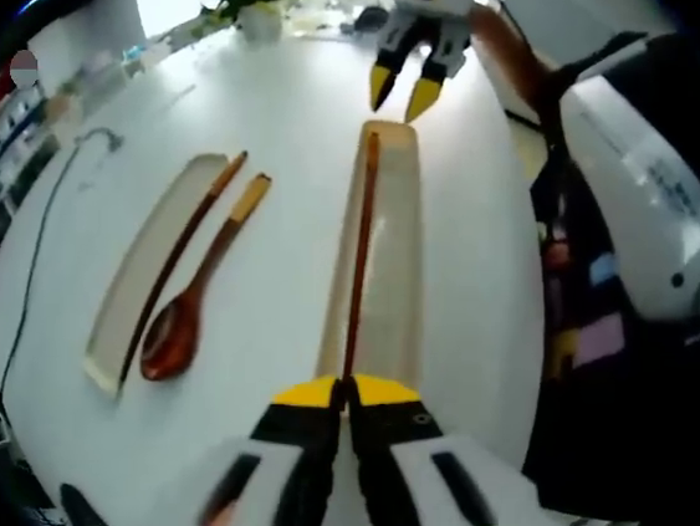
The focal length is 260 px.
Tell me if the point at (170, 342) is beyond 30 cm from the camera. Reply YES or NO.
NO
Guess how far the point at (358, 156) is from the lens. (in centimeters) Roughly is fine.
23 cm
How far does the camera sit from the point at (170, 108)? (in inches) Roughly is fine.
13 in
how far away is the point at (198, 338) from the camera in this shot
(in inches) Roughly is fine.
6 in
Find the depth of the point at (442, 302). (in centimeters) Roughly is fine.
16 cm
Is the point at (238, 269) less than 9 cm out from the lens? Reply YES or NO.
NO
